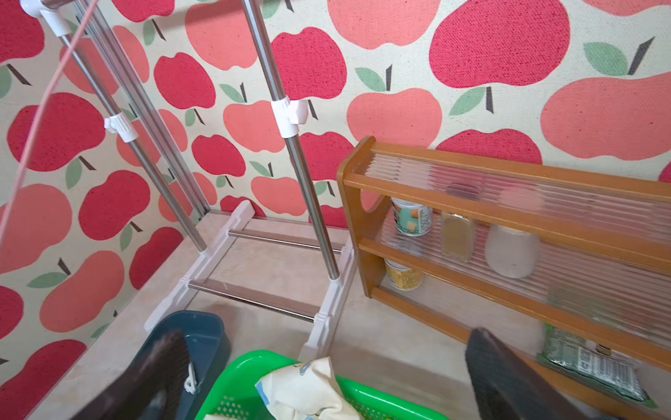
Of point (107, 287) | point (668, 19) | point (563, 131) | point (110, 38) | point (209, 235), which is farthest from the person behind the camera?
point (209, 235)

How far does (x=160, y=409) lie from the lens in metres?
0.089

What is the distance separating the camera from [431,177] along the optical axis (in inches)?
15.81

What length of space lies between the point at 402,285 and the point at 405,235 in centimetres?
11.8

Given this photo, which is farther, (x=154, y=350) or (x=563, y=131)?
(x=563, y=131)

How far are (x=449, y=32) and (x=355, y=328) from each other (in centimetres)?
51.3

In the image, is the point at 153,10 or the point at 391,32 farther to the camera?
the point at 153,10

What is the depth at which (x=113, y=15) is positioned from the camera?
625 mm

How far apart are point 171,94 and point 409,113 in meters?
0.608

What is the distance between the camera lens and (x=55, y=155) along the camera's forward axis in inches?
23.58

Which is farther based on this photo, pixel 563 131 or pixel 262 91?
pixel 262 91

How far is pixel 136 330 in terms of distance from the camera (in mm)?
683

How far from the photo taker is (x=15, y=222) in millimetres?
563

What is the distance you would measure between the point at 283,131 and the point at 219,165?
52.5 centimetres

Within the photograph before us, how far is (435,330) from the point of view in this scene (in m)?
0.556

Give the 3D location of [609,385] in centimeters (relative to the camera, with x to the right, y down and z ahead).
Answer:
(37.0, 22.0, 43.5)

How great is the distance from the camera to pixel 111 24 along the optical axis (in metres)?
0.644

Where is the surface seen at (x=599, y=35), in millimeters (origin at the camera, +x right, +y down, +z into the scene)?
(362, -225, 396)

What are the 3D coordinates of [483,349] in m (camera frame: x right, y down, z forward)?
(0.042, 0.036, 0.088)

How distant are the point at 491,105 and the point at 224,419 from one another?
0.612 metres

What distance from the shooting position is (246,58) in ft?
1.938

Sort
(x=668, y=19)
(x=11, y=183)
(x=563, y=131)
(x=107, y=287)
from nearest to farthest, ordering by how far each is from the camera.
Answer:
1. (x=668, y=19)
2. (x=563, y=131)
3. (x=11, y=183)
4. (x=107, y=287)

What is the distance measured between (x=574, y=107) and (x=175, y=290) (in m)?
0.841
